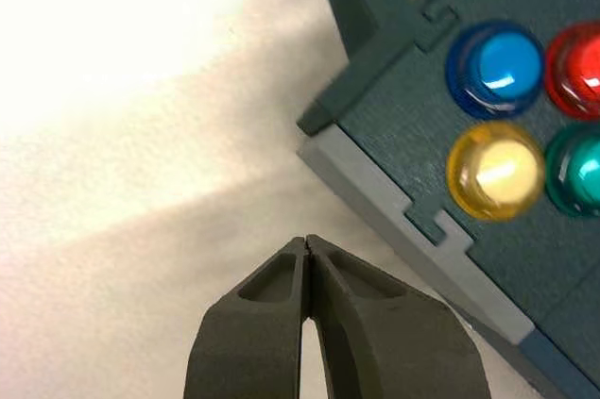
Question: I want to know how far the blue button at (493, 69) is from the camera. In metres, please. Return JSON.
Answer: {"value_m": 0.131}

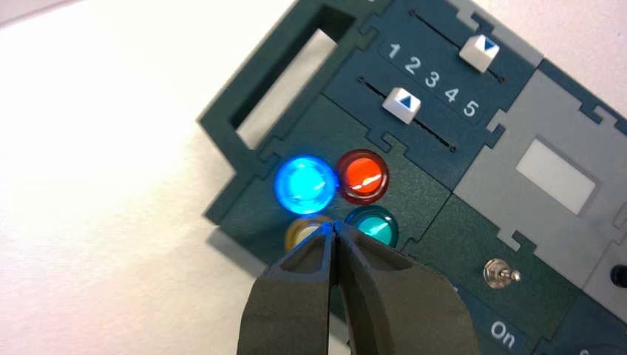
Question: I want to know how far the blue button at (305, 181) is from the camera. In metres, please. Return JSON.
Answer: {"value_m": 0.183}

